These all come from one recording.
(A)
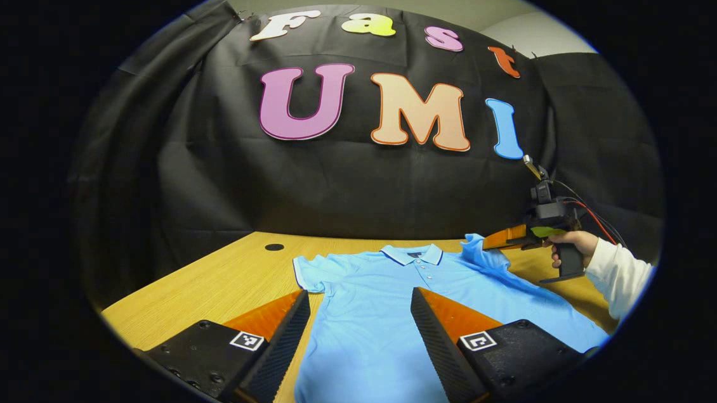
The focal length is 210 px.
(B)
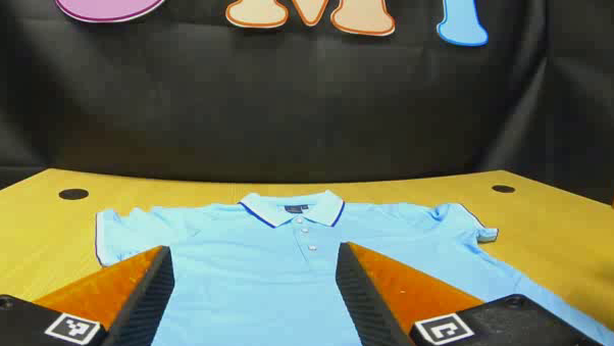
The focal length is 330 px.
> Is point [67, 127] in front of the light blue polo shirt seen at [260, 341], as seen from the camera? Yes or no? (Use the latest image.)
no
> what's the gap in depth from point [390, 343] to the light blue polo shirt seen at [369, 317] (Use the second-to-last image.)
2.3in
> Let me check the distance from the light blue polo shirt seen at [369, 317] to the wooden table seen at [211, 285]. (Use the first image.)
11.3in
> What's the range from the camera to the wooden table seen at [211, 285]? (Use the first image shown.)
10.6in
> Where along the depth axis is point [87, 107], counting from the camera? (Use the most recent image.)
20.4in
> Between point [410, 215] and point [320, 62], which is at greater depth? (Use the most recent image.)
point [320, 62]
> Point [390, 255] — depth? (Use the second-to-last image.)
19.1in
